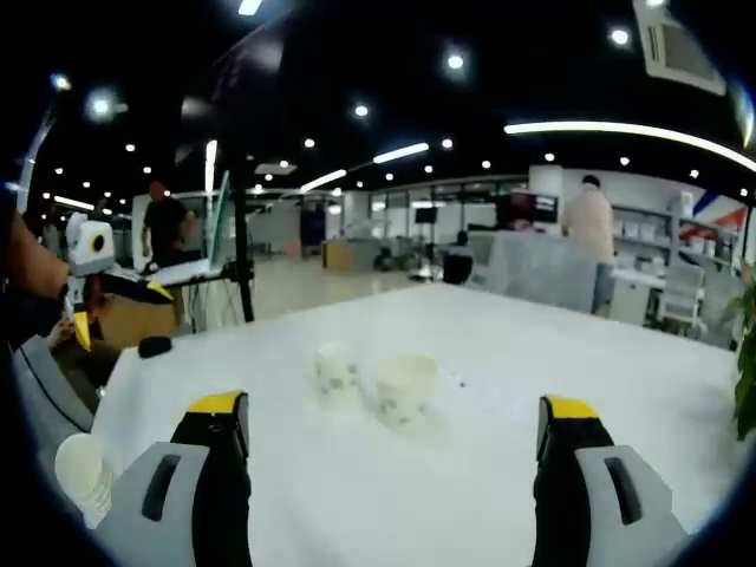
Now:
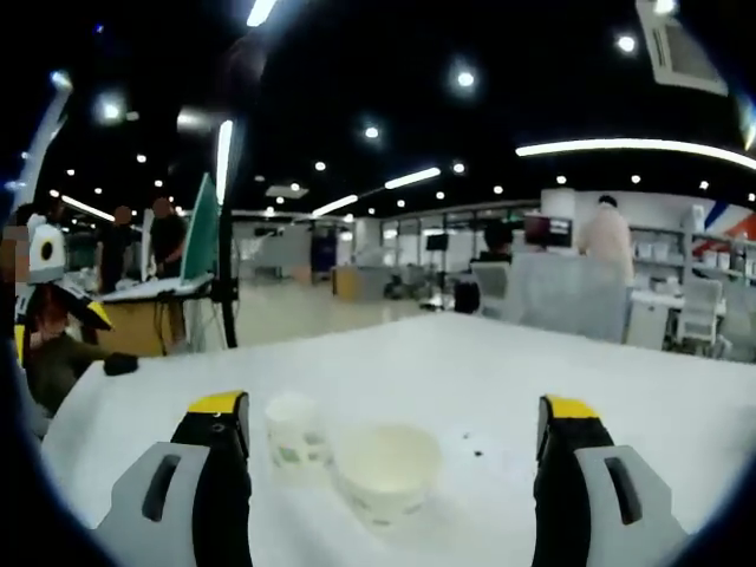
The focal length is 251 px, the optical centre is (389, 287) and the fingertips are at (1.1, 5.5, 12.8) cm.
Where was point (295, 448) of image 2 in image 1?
[340, 377]
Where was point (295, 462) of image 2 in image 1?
[339, 388]
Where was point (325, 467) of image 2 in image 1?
[358, 393]
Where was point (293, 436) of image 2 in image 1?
[337, 369]
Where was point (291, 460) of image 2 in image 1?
[336, 386]
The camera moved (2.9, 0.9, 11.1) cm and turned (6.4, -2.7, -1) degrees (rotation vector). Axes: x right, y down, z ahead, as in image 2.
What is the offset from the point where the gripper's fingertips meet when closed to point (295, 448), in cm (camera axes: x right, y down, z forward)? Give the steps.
In image 1: (340, 377)
Lens distortion: too large to triangulate
Depth ≈ 16.3 cm
Right of the camera ≈ -7.6 cm
Down from the camera ≈ 13.1 cm
From the fingertips = (right, down, depth) − fingertips = (-7.6, 13.1, 16.3) − (1.1, 5.5, 12.8) = (-8.7, 7.6, 3.5) cm
Is that point where the fingertips would close? no
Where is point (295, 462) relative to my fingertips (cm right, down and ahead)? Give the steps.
In image 1: (339, 388)
Lens distortion: too large to triangulate
Depth ≈ 16.6 cm
Right of the camera ≈ -8.1 cm
Down from the camera ≈ 15.1 cm
From the fingertips = (right, down, depth) − fingertips = (-8.1, 15.1, 16.6) − (1.1, 5.5, 12.8) = (-9.2, 9.6, 3.8) cm
Is that point where the fingertips would close? no
